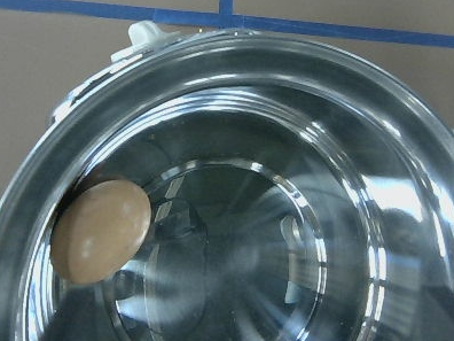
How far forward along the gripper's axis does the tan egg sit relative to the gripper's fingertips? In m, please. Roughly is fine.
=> 0.11 m.
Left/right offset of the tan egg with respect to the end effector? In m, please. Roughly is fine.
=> Left 0.07 m.
